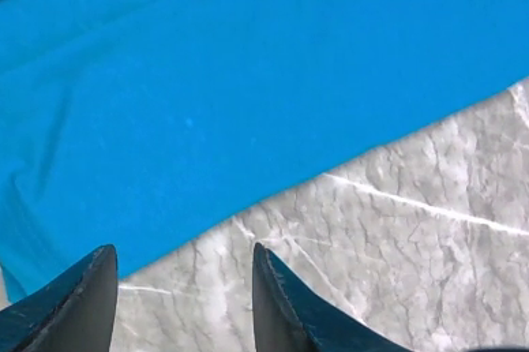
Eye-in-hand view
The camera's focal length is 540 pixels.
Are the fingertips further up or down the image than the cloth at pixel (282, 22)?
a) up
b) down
b
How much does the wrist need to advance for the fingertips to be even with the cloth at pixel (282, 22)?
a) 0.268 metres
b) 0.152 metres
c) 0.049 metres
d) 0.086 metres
b
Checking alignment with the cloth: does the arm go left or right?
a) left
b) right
b
